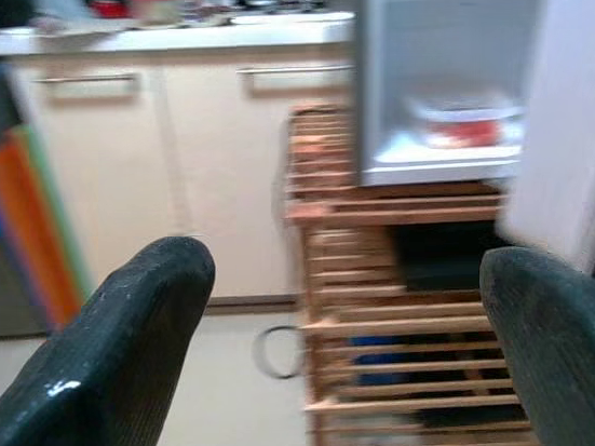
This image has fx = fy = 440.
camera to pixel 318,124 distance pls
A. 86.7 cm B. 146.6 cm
A. 86.7 cm
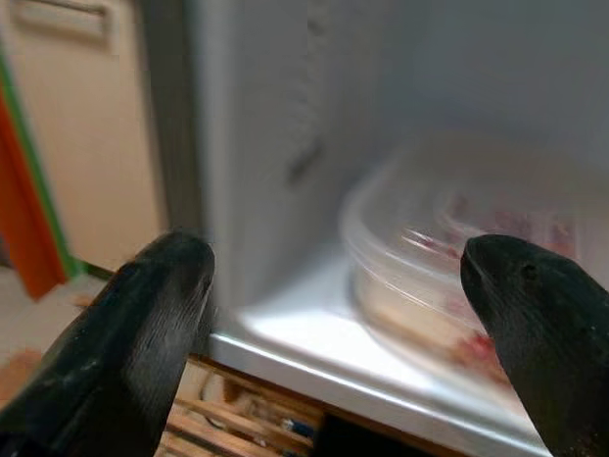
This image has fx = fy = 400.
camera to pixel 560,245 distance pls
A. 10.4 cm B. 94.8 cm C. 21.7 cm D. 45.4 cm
C. 21.7 cm
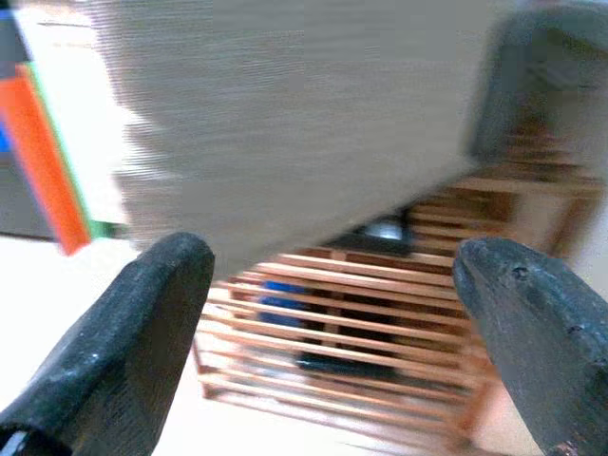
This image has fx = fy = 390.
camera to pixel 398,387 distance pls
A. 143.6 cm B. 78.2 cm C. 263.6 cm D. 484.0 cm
B. 78.2 cm
